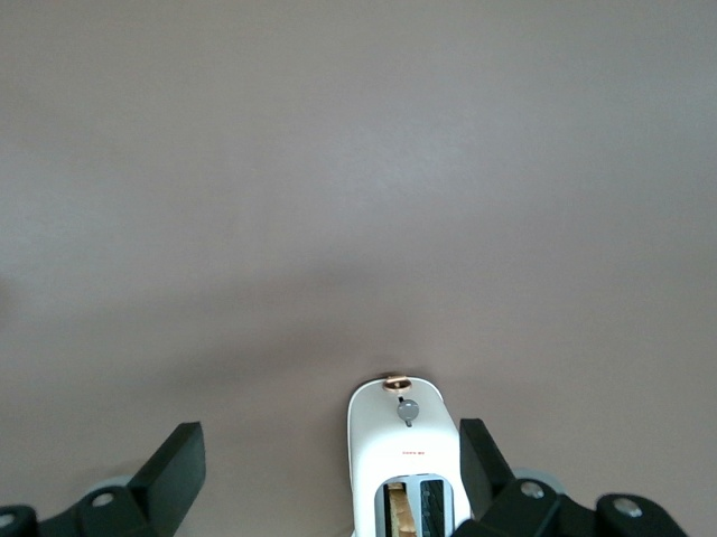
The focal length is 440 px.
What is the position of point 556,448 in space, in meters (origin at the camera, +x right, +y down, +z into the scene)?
(0.292, 0.267, 0.644)

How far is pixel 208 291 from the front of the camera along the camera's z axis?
23.68 inches

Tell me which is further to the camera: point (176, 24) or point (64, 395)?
point (64, 395)

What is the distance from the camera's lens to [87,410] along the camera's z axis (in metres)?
0.620

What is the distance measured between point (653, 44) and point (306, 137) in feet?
1.562

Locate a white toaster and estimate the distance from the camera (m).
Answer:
(403, 453), 0.486 m

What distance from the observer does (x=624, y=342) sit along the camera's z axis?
62.4cm

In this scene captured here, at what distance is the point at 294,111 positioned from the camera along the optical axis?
57.1 cm

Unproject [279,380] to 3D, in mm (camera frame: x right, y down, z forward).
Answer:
(-117, 159, 621)

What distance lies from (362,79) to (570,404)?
1.799 feet

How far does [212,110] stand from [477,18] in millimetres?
367

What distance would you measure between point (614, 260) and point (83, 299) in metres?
0.746

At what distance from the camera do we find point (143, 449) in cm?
62.9

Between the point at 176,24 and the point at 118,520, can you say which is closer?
the point at 118,520

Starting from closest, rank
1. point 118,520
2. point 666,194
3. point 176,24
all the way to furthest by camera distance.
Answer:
point 118,520
point 176,24
point 666,194

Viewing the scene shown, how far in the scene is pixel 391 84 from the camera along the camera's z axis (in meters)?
0.569

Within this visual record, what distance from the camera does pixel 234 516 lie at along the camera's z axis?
2.128 ft

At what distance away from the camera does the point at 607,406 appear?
2.090ft
